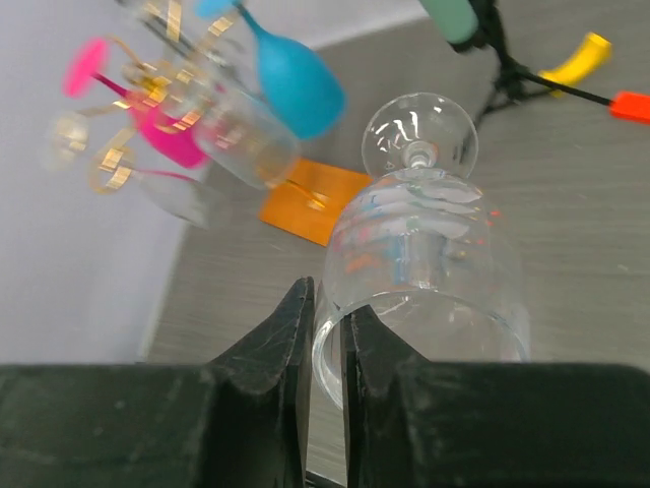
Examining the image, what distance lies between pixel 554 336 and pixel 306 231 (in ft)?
1.183

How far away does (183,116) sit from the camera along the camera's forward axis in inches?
13.81

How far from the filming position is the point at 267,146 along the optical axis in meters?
0.406

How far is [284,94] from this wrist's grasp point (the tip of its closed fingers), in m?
0.356

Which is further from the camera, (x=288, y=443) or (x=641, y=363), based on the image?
(x=641, y=363)

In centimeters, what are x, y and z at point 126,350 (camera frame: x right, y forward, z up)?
(-37.9, 84.3, -20.3)

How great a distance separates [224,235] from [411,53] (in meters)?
0.442

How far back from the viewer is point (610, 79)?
505 millimetres

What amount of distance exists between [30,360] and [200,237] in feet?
1.120

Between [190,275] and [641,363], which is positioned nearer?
[641,363]

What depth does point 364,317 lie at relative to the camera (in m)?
0.108

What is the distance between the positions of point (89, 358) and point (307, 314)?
840 millimetres

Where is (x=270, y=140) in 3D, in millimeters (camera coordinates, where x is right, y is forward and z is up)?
(-50, 408, 95)

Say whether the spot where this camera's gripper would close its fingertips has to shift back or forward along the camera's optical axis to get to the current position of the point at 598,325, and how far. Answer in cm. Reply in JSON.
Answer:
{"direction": "forward", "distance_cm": 28.0}

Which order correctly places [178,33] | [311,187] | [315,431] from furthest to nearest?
[311,187] → [315,431] → [178,33]

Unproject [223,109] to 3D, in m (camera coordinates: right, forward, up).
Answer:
(-0.086, 0.379, 0.115)

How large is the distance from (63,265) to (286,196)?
1.355 feet

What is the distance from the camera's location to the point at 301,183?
2.313ft

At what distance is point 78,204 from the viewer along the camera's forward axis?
78.7 cm

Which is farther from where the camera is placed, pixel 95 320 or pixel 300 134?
pixel 95 320

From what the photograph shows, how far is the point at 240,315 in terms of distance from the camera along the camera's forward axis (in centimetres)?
70.6

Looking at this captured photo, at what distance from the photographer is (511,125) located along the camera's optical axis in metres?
0.557

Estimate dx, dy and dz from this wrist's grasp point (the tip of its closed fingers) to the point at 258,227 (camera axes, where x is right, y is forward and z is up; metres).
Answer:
(-0.114, 0.604, 0.046)

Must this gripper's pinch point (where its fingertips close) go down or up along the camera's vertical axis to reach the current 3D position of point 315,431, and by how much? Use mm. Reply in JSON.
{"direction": "down", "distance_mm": 224}

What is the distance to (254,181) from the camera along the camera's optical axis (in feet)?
1.402

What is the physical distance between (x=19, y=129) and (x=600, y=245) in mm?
842

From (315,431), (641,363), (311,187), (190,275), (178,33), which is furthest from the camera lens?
(190,275)
